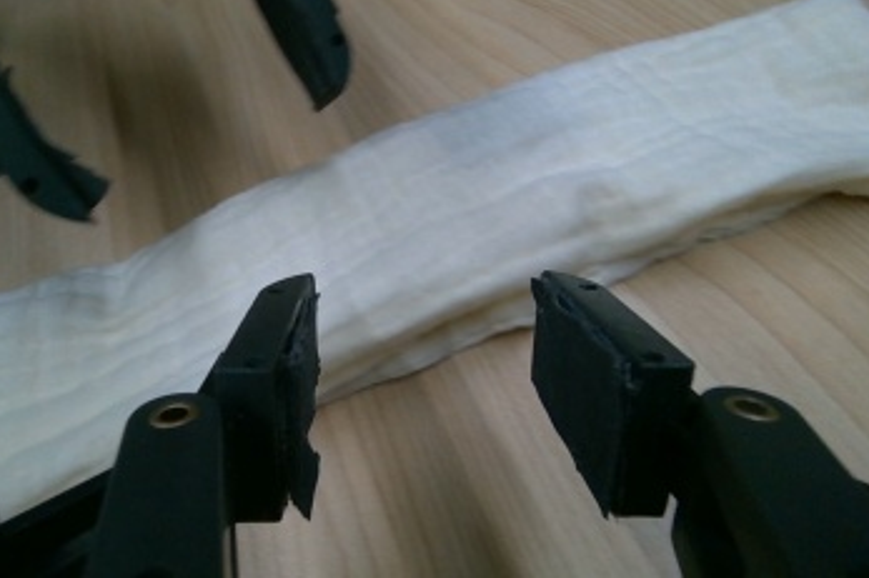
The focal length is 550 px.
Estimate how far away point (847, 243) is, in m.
0.14
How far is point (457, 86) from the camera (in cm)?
19.0
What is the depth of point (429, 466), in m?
0.12
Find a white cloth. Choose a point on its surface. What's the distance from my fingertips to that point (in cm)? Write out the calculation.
Where the fingertips would meet: pixel (422, 309), depth ≈ 11.2 cm
White cloth: pixel (637, 153), depth ≈ 14.5 cm
Forward = object depth - fingertip depth = 14.5 - 11.2 = 3.3 cm
Right of the fingertips ≈ 6.0 cm
Down from the fingertips ≈ -4.0 cm
Distance = √(forward² + right² + down²) = √(3.3² + 6.0² + (-4.0)²) = 7.9 cm
